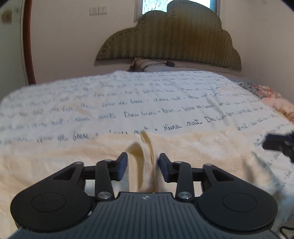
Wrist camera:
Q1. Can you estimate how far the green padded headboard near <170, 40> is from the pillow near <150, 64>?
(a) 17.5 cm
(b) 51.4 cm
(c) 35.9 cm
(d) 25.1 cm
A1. (b)

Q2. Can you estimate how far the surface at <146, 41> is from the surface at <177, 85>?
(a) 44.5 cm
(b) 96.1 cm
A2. (b)

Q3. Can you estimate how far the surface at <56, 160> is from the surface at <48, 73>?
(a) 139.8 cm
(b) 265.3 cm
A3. (a)

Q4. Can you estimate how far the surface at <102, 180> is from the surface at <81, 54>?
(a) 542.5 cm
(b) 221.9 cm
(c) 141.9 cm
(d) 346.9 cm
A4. (c)

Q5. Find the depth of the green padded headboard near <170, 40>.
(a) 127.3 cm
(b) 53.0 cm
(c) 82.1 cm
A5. (a)

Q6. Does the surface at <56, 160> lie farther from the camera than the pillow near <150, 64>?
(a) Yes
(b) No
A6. (b)

